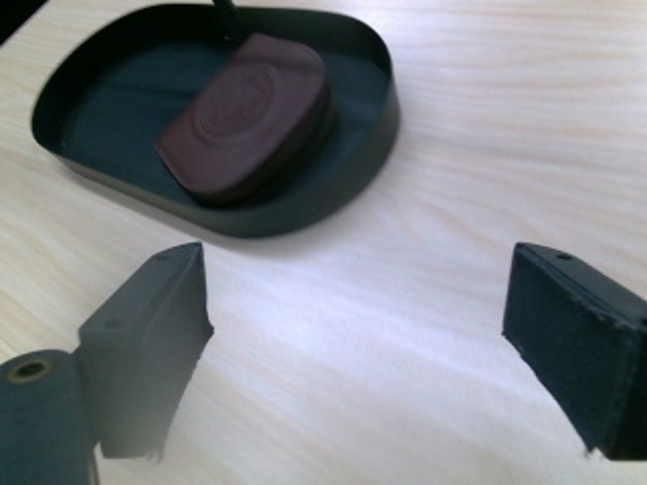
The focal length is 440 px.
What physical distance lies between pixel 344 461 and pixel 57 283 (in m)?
0.210

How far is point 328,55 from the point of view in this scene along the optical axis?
0.294 meters

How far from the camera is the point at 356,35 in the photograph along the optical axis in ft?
0.882

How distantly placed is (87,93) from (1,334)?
210 mm

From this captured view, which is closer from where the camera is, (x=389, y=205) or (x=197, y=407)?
(x=197, y=407)

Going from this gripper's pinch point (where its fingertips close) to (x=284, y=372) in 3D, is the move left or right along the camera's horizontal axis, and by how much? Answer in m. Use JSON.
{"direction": "left", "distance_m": 0.025}

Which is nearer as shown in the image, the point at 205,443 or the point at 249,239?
the point at 205,443

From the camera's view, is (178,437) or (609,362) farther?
(178,437)

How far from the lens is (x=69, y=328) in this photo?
25.1 cm

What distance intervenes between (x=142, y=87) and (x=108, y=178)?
0.113 meters

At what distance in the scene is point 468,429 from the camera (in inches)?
6.62

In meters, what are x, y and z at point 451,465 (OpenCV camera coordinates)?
(0.048, 0.083, 0.164)

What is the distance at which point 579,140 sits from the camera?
21.3 centimetres

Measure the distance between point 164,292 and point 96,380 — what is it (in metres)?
0.019

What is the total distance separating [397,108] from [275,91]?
0.068 meters

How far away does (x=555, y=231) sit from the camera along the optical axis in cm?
19.5

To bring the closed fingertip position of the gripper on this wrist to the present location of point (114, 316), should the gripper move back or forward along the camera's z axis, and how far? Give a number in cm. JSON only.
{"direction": "back", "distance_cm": 4.1}

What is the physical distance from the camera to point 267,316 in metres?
0.217

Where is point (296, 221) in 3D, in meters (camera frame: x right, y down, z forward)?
(-0.014, -0.011, 0.229)

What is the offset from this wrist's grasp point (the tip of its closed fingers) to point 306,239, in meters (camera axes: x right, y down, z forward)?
(-0.016, -0.008, 0.120)

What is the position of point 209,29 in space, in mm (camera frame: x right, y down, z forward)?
(-89, -167, 341)

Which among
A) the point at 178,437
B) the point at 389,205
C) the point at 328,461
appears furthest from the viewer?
the point at 389,205

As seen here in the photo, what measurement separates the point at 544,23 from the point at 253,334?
0.791 ft

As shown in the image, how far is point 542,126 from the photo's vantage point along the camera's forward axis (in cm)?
22.3

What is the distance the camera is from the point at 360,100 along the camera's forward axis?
0.265 m

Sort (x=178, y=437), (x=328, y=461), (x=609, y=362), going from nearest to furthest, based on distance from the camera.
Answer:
(x=609, y=362)
(x=328, y=461)
(x=178, y=437)

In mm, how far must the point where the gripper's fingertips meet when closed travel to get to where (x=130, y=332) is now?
59
